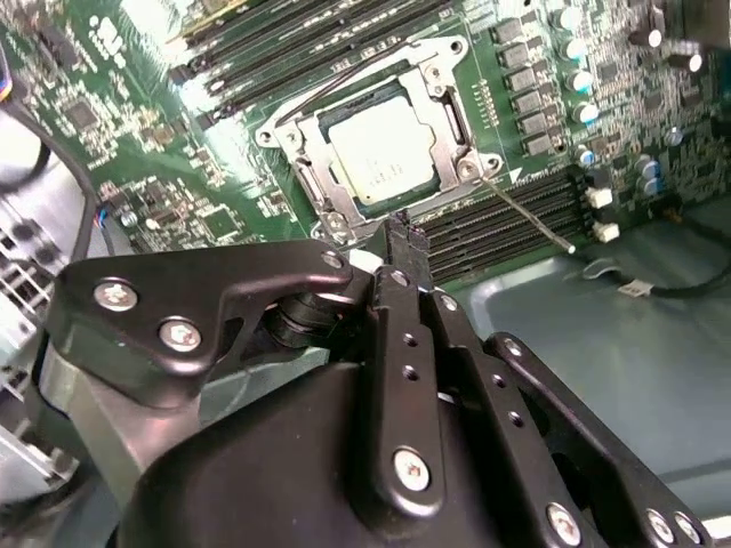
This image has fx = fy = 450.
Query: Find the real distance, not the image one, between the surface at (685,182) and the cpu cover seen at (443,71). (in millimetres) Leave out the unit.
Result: 135
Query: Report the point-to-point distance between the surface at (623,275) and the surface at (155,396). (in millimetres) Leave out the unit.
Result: 216
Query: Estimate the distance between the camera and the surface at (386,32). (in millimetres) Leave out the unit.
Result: 189
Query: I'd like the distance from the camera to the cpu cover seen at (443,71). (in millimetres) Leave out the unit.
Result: 195
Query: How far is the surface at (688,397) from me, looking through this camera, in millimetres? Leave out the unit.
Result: 158
